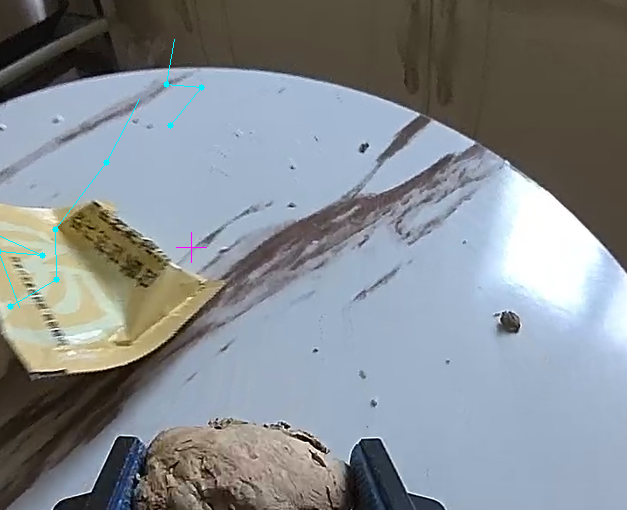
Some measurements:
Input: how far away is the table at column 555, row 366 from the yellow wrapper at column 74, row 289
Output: around 17.4cm
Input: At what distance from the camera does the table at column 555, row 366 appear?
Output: around 17.3cm
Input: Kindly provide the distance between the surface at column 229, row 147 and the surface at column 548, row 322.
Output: around 17.7cm
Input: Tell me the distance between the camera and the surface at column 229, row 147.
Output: around 27.5cm
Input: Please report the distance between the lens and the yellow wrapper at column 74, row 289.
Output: around 18.1cm
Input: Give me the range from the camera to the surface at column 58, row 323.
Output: around 16.1cm
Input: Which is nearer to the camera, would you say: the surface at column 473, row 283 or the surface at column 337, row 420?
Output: the surface at column 337, row 420
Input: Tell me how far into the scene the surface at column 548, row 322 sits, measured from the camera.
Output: around 18.7cm
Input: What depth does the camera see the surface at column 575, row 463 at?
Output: around 14.7cm
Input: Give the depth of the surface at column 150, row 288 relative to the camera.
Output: around 18.4cm
